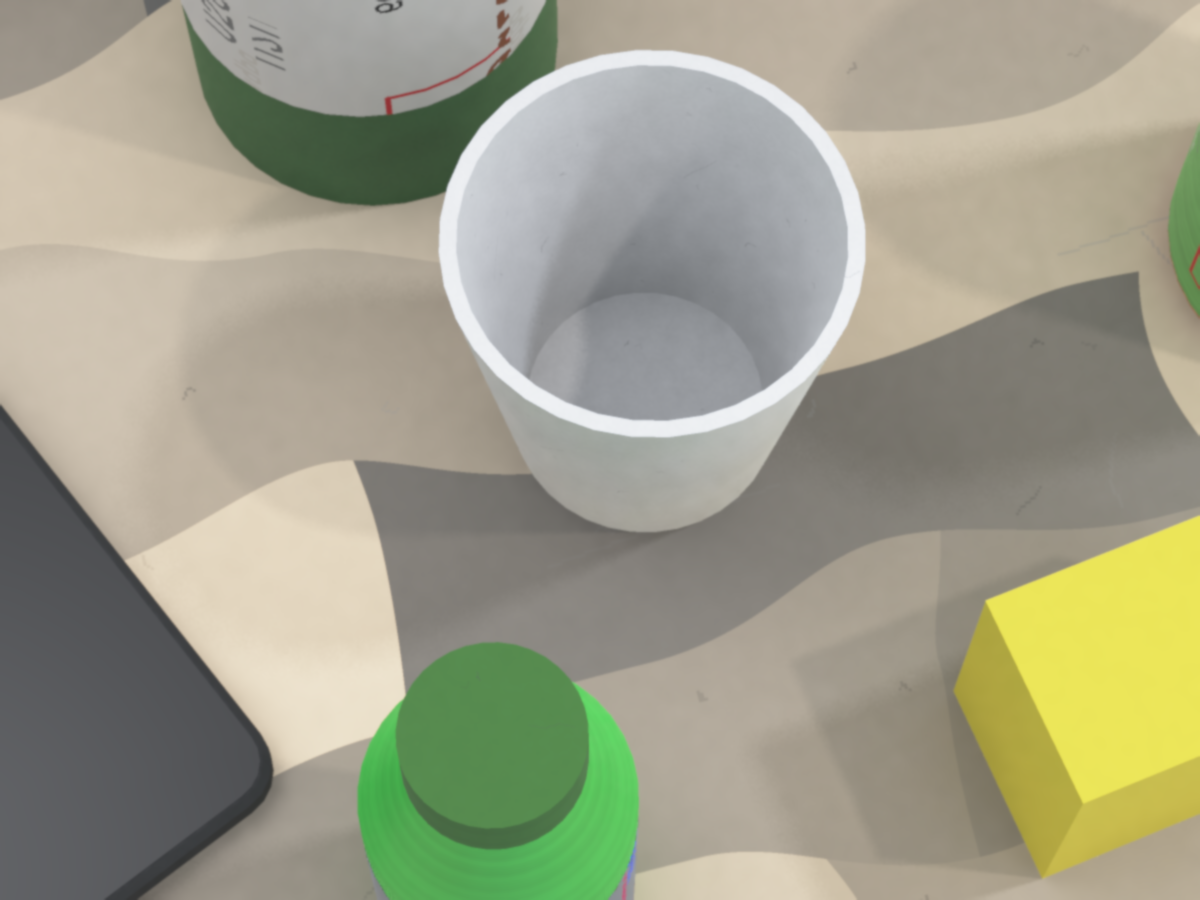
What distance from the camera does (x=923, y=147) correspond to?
0.670 meters

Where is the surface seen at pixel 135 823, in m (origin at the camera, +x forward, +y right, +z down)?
(0.608, -0.087, 0.070)

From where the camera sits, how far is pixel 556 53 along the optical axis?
2.220ft

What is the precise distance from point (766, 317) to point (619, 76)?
2.66 inches

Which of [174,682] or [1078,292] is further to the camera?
[1078,292]

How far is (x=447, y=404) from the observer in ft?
2.128

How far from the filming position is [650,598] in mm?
634

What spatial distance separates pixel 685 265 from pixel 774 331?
0.080ft

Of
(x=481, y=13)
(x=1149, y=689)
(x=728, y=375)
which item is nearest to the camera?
(x=1149, y=689)

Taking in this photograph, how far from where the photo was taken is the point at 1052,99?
674 millimetres

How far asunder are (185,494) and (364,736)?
0.203 feet

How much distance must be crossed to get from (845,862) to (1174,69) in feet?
0.608

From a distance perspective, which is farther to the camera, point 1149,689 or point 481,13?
point 481,13

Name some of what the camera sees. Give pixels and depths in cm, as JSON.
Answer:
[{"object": "bottle", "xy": [499, 786], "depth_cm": 49.7}]

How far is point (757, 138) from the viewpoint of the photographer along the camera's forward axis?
0.596 metres

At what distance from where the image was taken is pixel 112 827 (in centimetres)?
60.8

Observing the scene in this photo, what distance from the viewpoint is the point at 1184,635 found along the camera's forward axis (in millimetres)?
574

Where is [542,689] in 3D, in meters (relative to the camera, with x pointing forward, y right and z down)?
(0.503, -0.009, 0.037)
